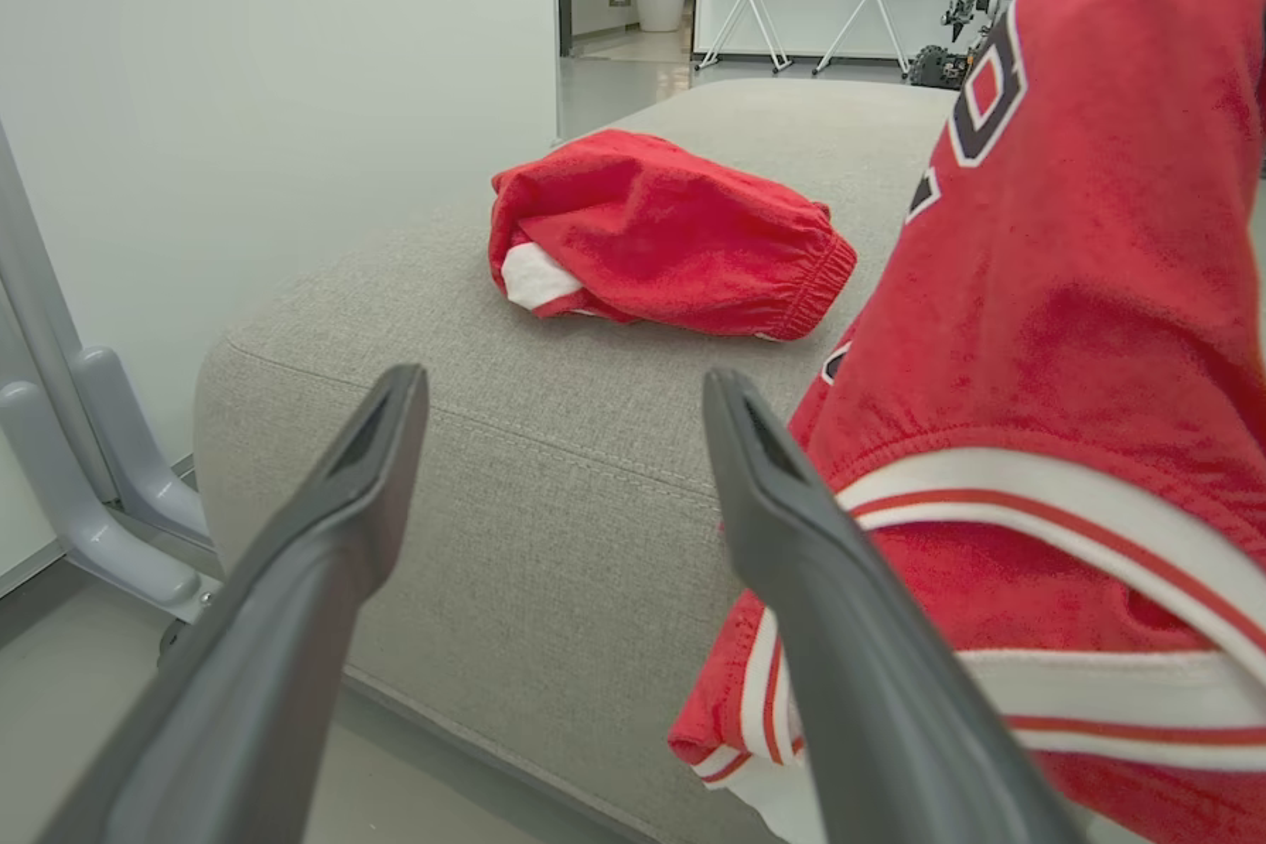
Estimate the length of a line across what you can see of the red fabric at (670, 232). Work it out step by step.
Real size ≈ 18.3 cm
Edges: (492, 214), (853, 252)
Apparent size = sqrt((853 - 492)^2 + (252 - 214)^2) = 363 px
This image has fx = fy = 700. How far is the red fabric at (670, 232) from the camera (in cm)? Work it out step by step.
Depth = focal length * real size / apparent size = 700 * 18.3 / 363 = 35.3 cm
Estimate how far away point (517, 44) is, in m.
1.147
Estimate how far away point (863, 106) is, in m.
0.825
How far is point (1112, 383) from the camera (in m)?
0.134
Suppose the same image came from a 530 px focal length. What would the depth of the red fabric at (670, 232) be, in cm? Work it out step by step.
Depth = focal length * real size / apparent size = 530 * 18.3 / 363 = 26.7 cm
